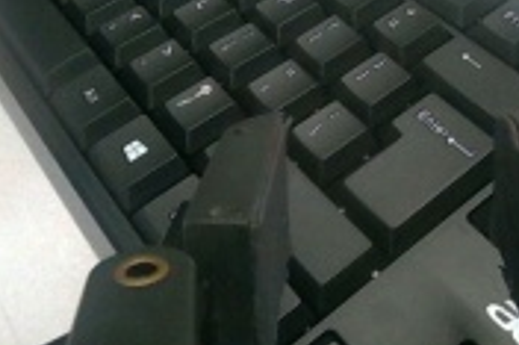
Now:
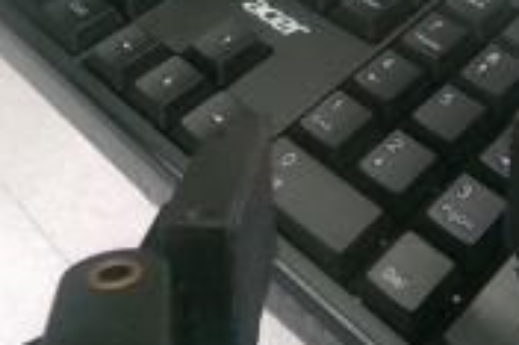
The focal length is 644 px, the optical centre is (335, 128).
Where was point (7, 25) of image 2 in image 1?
hidden
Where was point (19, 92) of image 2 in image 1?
out of view
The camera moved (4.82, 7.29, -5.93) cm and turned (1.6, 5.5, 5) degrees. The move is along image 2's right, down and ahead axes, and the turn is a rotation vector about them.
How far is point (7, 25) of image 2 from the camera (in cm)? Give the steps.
In image 1: hidden, so can't triangulate
Depth ≈ 18.9 cm
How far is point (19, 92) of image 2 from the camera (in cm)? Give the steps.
In image 1: out of view, so can't triangulate
Depth ≈ 18.9 cm
